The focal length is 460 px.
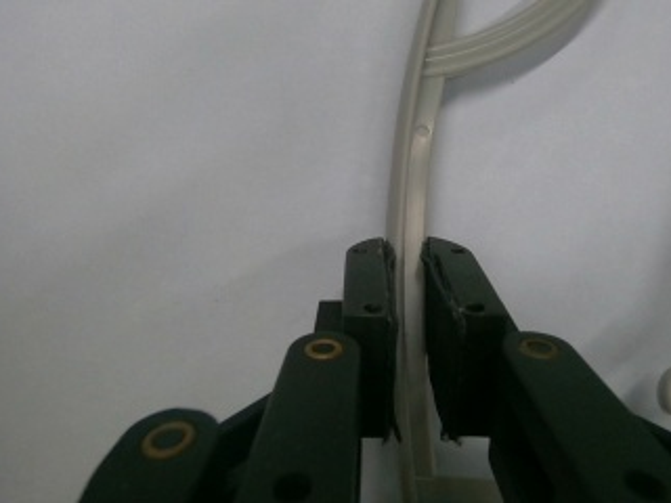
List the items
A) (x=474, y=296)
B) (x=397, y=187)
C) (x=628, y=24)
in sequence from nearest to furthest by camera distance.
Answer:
(x=474, y=296) < (x=397, y=187) < (x=628, y=24)

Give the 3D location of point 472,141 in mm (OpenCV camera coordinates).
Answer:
(36, -29, 117)

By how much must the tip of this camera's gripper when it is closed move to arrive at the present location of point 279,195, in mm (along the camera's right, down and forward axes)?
(-30, -22, 7)

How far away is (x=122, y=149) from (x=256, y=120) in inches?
1.46

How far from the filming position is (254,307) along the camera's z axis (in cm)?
11.4

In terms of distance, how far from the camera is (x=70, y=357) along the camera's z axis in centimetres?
11.4

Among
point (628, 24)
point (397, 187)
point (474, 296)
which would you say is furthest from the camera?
point (628, 24)

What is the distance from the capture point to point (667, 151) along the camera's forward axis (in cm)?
11.5

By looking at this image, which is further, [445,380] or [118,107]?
[118,107]

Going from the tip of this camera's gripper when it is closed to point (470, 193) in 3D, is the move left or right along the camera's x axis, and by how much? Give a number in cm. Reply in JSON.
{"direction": "right", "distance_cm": 1.9}

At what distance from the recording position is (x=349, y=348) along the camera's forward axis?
0.226 ft

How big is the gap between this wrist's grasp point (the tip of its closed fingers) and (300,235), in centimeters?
2.7

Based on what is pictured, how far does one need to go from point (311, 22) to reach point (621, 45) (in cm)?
8.8

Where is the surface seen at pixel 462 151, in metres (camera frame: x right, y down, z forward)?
(0.033, -0.026, 0.117)

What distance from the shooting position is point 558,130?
119 mm

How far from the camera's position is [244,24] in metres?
0.132

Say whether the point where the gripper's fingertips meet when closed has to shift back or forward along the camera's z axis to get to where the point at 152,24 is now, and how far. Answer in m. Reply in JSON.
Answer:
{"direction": "forward", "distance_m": 0.022}

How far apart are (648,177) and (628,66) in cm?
3.3

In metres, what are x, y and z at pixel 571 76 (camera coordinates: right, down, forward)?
(0.063, -0.047, 0.118)

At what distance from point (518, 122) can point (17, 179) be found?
0.445 ft

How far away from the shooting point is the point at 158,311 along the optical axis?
0.115 metres

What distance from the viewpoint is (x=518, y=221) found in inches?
4.48

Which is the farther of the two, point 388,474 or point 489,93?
point 489,93

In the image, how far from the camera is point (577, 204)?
0.373 feet

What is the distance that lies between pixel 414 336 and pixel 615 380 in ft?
0.168

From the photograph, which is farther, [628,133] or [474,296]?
[628,133]

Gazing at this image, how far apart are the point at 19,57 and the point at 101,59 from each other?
0.024 metres
